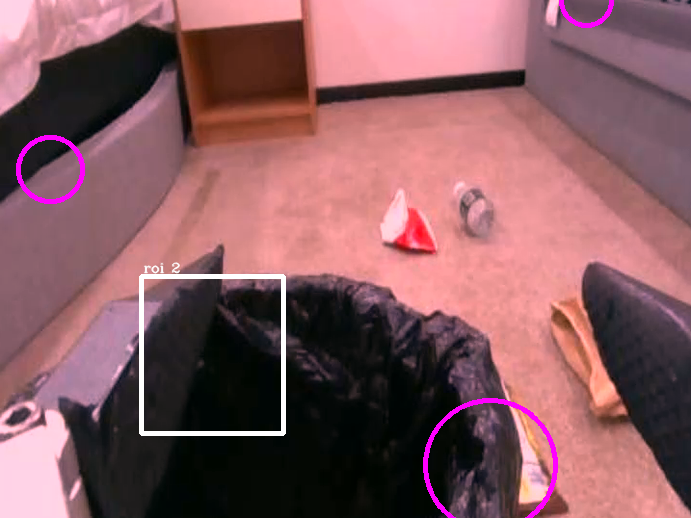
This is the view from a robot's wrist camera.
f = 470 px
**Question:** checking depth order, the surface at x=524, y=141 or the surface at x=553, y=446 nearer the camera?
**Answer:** surface at x=553, y=446

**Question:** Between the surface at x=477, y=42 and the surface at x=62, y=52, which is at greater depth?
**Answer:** surface at x=477, y=42

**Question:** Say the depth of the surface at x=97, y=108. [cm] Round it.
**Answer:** 106

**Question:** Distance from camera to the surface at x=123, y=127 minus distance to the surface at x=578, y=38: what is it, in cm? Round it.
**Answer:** -22

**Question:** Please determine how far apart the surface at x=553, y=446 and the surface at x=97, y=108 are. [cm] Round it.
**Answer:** 104

